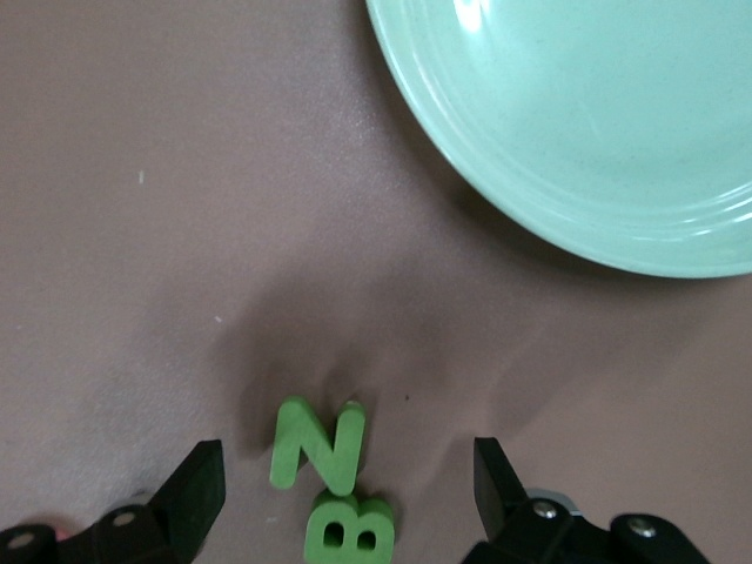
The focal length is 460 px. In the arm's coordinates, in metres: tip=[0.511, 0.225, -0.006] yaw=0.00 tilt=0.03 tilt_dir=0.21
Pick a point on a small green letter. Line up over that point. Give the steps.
Small green letter: at (346, 534)
Going straight down, the gripper lands at: (348, 449)
Offset right in the picture ≈ -0.001 m
Offset up in the picture ≈ -0.028 m
Picture right, in the arm's axes = (cos(yaw), sin(yaw)) = (cos(0.00), sin(0.00)) = (1.000, 0.000)
Picture up, in the arm's axes = (-sin(yaw), cos(yaw)) = (0.000, 1.000)
Move = offset right × picture right + offset up × picture up = -0.001 × (1.000, 0.000) + (-0.028) × (0.000, 1.000) = (-0.001, -0.028) m
New position = tip + move = (0.511, 0.225) + (-0.001, -0.028) = (0.510, 0.197) m
Distance to move = √((-0.001)² + (-0.028)²) = 0.028 m
Lined up to begin with (within 0.02 m)? 0.028 ≥ 0.02, so no
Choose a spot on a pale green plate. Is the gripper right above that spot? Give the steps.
Pale green plate: at (596, 116)
Going straight down, the gripper lands at: (348, 449)
Offset right in the picture ≈ 0.084 m
Offset up in the picture ≈ 0.115 m
Picture right, in the arm's axes = (cos(yaw), sin(yaw)) = (cos(0.00), sin(0.00)) = (1.000, 0.000)
Picture up, in the arm's axes = (-sin(yaw), cos(yaw)) = (0.000, 1.000)
Move = offset right × picture right + offset up × picture up = 0.084 × (1.000, 0.000) + 0.115 × (0.000, 1.000) = (0.084, 0.115) m
New position = tip + move = (0.511, 0.225) + (0.084, 0.115) = (0.595, 0.340) m
Distance to move = √(0.084² + 0.115²) = 0.142 m
Lined up (within 0.02 m)? 0.142 ≥ 0.02, so no
